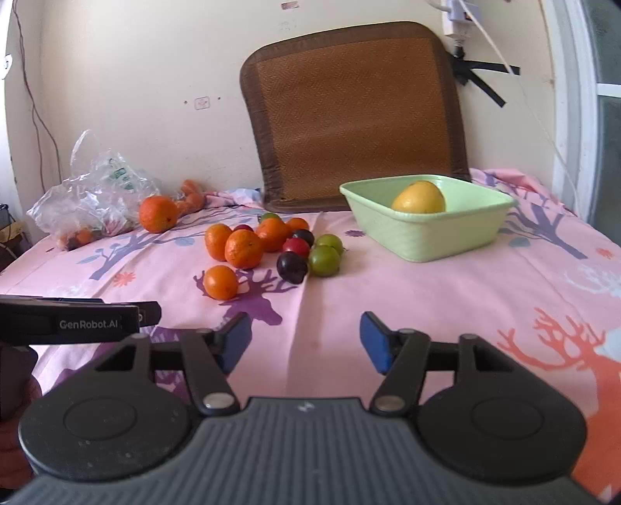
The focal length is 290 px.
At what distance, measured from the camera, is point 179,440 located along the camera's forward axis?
42 millimetres

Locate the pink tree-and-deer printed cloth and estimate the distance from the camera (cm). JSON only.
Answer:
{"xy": [446, 295], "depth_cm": 21.2}

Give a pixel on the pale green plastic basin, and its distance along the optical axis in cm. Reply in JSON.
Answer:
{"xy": [427, 237], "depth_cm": 24.1}

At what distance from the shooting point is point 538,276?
207 millimetres

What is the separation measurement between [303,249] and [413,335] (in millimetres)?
193

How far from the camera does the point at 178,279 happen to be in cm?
28.2

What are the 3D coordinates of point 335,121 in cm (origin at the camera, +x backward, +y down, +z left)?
(-47.5, -22.5, -5.8)

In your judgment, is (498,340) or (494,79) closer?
(498,340)

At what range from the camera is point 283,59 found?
437 millimetres

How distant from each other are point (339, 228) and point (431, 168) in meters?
0.25

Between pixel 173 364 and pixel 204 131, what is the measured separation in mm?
550

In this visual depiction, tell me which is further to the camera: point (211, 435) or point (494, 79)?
point (494, 79)

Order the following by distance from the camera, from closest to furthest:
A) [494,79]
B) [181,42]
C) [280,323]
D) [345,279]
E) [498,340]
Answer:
[498,340]
[280,323]
[345,279]
[494,79]
[181,42]

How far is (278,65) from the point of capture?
443 mm

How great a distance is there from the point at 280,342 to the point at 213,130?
0.48m

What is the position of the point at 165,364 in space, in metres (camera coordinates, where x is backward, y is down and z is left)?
(-0.079, 0.036, 0.043)

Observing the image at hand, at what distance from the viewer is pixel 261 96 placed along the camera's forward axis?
477 mm

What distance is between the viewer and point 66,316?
0.10 meters

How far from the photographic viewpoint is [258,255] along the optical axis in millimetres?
285
